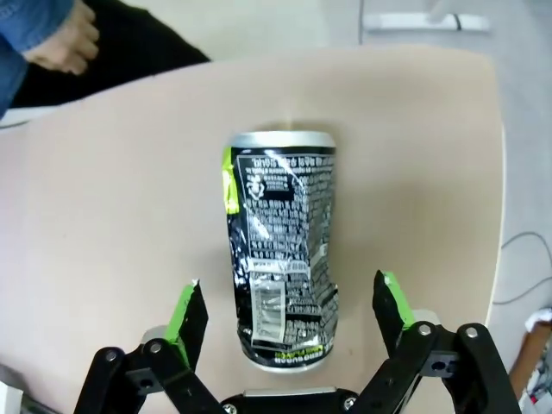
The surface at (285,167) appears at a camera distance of 12.4 cm.
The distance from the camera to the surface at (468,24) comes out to 77.2 cm.
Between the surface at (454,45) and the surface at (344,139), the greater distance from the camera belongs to the surface at (454,45).
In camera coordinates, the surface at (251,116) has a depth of 15.1 cm.
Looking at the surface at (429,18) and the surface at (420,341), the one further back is the surface at (429,18).
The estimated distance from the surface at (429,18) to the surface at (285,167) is 104.8 cm.
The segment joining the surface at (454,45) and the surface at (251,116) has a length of 104.0 cm.
